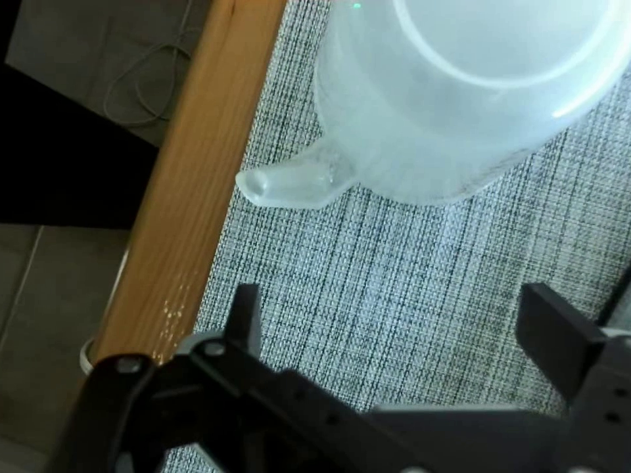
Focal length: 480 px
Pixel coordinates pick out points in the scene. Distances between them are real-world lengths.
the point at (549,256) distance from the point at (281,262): 0.149 meters
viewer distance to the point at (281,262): 0.272 meters
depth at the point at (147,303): 0.273 meters
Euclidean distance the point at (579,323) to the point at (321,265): 0.156 meters
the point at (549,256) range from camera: 0.271 meters
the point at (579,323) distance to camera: 0.131 meters
